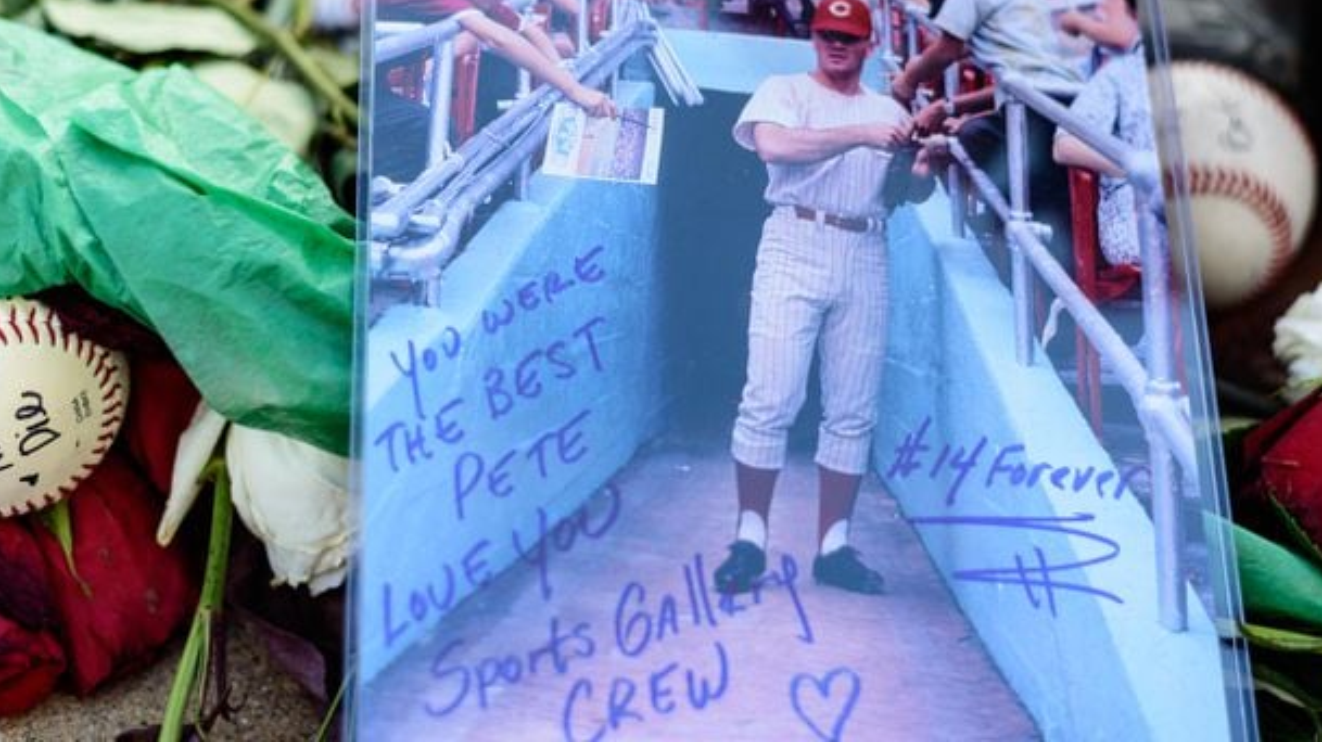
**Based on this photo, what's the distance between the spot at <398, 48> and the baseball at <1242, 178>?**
Somewhere around 29.2 centimeters.

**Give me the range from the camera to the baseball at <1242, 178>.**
I'd say 71.8 centimeters.

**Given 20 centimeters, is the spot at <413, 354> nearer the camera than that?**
Nope.

